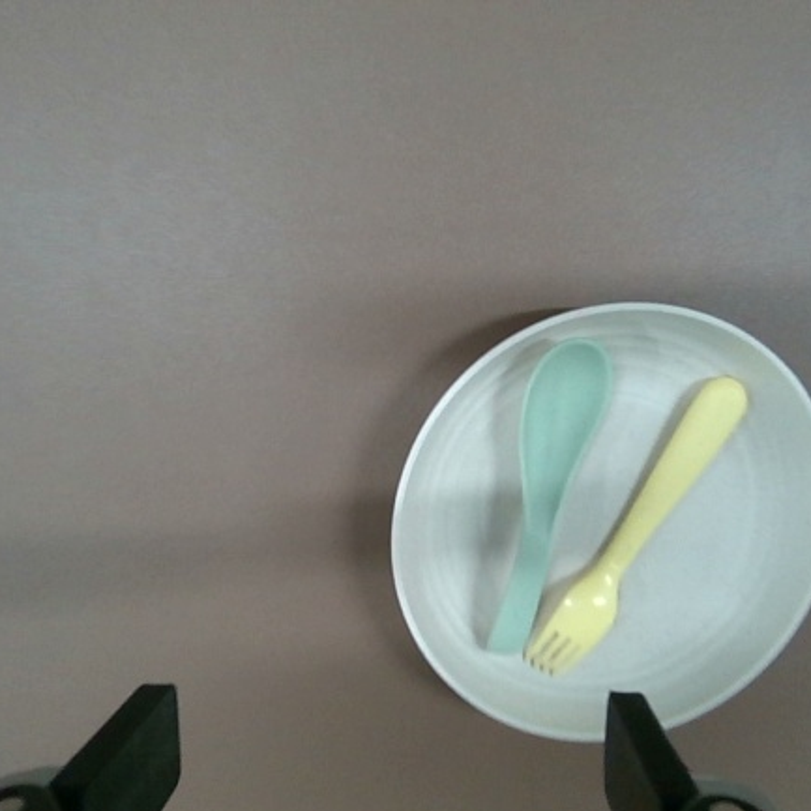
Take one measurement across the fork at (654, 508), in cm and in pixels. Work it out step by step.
Real size ≈ 15.9 cm
Opposite edges: (545, 672), (739, 382)
Apparent size = √((739 − 545)² + (672 − 382)²) = 349 px
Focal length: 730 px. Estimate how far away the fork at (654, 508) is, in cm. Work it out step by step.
Distance from the camera = focal length × real size ÷ apparent size = 730 × 15.9 ÷ 349 = 33.3 cm
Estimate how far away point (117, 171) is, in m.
0.28
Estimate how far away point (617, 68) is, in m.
0.29
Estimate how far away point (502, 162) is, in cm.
29.7
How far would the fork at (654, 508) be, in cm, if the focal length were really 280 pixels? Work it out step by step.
Distance from the camera = focal length × real size ÷ apparent size = 280 × 15.9 ÷ 349 = 12.8 cm
